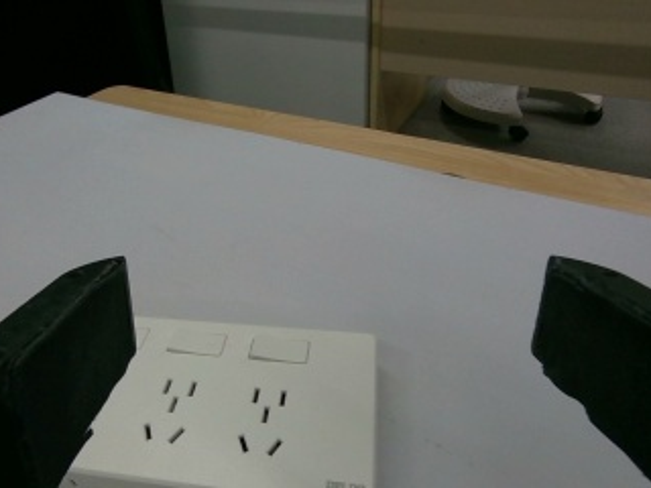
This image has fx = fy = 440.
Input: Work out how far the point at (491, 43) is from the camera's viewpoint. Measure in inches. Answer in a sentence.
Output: In this image, the depth of the point at (491, 43) is roughly 49.7 inches.
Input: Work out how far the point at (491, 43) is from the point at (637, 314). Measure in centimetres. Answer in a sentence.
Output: Between the point at (491, 43) and the point at (637, 314), the distance is 138.0 centimetres.
